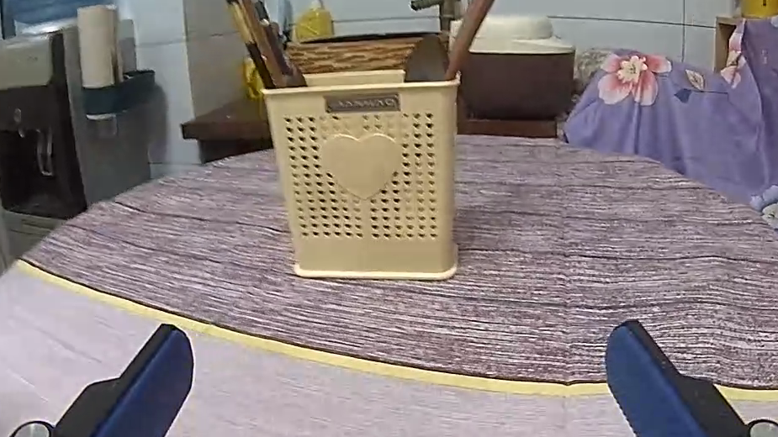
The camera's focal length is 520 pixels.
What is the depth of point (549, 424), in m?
0.24
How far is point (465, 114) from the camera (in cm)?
95.8
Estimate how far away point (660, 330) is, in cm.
29.9
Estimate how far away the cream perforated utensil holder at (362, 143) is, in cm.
38.9
